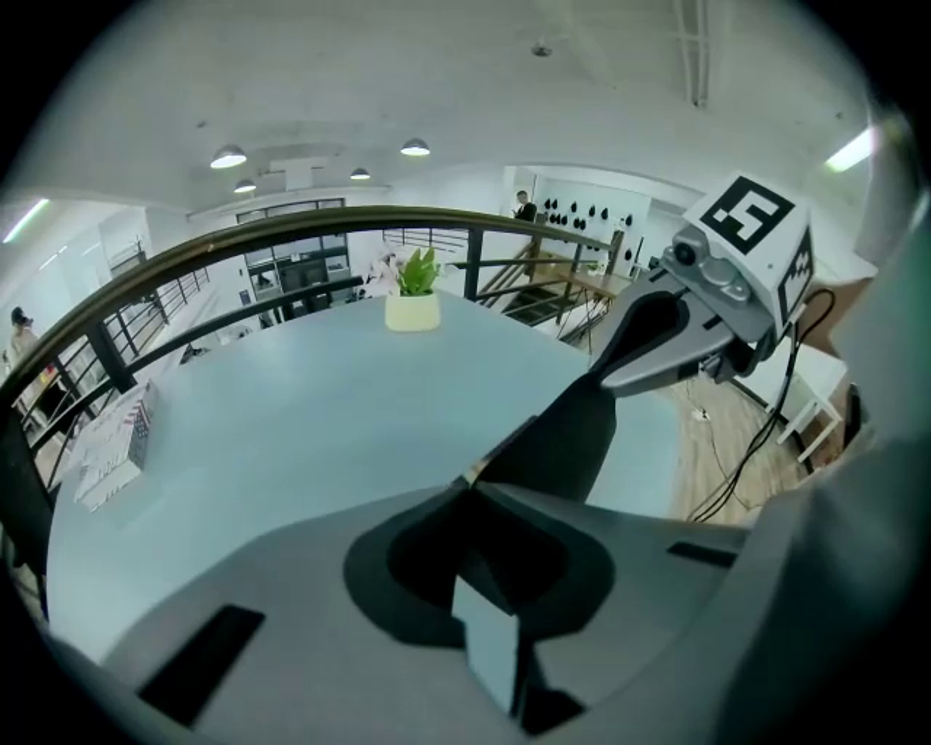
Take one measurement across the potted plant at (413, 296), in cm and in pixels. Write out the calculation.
Real span ~ 16.2 cm
Opposite edges: (413, 253), (413, 331)
Span in pixels = 331 - 253 = 78 px
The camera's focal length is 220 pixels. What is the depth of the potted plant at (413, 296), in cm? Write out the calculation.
Distance from the camera = focal length * real span / span in pixels = 220 * 16.2 / 78 = 45.7 cm
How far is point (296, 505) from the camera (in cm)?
16.6
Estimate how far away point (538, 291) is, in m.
3.54
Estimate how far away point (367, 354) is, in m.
0.38
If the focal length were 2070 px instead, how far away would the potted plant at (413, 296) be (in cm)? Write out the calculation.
Distance from the camera = focal length * real span / span in pixels = 2070 * 16.2 / 78 = 429.9 cm
